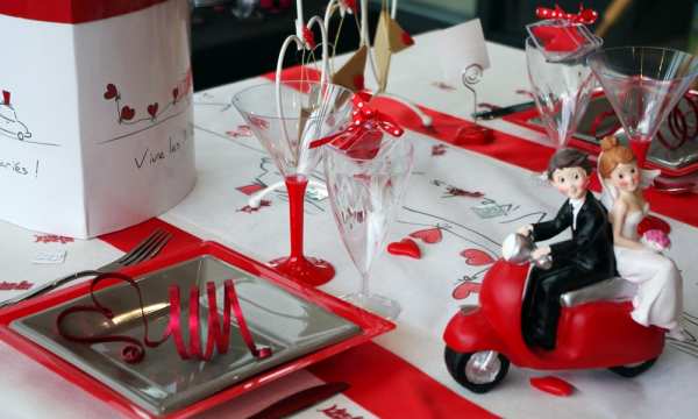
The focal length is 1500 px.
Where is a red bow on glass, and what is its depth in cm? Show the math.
Location: (362, 125)
Edge pixels: (310, 147), (386, 115)
Apparent size = sqrt((386 - 310)^2 + (147 - 115)^2) = 82 px
Physical size: about 6.7 cm
Distance = focal length * physical size / apparent size = 1500 * 6.7 / 82 = 122.6 cm
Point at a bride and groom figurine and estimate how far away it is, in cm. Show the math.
Location: (599, 243)
Edge pixels: (553, 348), (604, 139)
Apparent size = sqrt((604 - 553)^2 + (348 - 139)^2) = 215 px
Physical size: about 15.2 cm
Distance = focal length * physical size / apparent size = 1500 * 15.2 / 215 = 106.0 cm
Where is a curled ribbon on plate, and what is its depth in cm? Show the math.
Location: (172, 324)
Edge pixels: (58, 317), (270, 349)
Apparent size = sqrt((270 - 58)^2 + (349 - 317)^2) = 214 px
Physical size: about 15.6 cm
Distance = focal length * physical size / apparent size = 1500 * 15.6 / 214 = 109.3 cm
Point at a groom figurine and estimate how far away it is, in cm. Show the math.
Location: (567, 254)
Edge pixels: (543, 347), (585, 156)
Apparent size = sqrt((585 - 543)^2 + (347 - 156)^2) = 196 px
Physical size: about 13.8 cm
Distance = focal length * physical size / apparent size = 1500 * 13.8 / 196 = 105.6 cm
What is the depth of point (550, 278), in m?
1.057
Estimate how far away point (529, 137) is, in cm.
160.9
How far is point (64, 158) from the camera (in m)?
1.285
